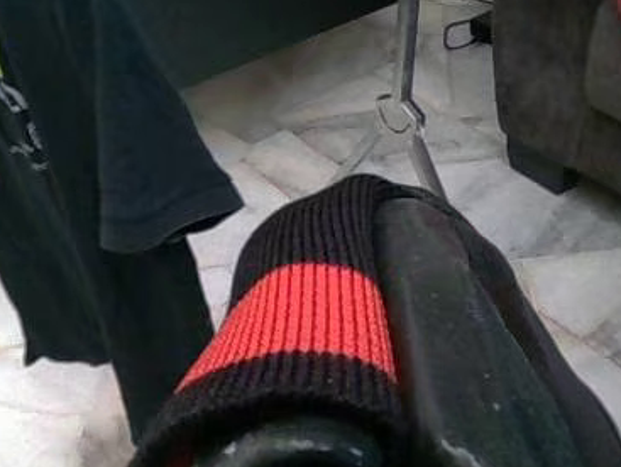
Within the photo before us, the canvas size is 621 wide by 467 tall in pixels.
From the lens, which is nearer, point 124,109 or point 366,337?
point 366,337

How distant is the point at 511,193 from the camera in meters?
1.285

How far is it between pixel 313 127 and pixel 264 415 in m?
1.468

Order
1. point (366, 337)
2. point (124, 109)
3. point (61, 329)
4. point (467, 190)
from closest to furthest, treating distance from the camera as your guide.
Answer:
point (366, 337) → point (124, 109) → point (61, 329) → point (467, 190)

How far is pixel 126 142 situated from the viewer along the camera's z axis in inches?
17.07

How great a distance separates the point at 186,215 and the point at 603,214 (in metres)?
0.964

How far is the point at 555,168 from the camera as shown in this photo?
1226 mm

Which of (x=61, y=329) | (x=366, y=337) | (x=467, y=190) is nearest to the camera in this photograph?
(x=366, y=337)

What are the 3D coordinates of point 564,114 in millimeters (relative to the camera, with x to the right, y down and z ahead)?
(408, -192, 1119)

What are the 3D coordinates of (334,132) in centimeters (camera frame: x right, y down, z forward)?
(4.9, -21.9, 150.0)

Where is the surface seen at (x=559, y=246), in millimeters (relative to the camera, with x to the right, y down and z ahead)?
(421, 22, 1171)

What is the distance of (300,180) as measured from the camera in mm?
1384

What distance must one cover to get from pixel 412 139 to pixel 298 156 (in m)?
0.526

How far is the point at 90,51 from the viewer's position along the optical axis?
427mm

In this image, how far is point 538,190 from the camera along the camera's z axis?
128.3 centimetres

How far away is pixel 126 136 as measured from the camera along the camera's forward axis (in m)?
0.432

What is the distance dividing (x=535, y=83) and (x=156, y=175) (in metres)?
0.868

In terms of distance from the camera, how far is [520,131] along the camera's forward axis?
4.056 feet

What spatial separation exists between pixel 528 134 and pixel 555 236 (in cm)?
18.6

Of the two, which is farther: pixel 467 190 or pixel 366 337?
pixel 467 190

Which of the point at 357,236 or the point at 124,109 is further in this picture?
the point at 124,109

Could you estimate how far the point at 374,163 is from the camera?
1.396m

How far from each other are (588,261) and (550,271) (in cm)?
6.6
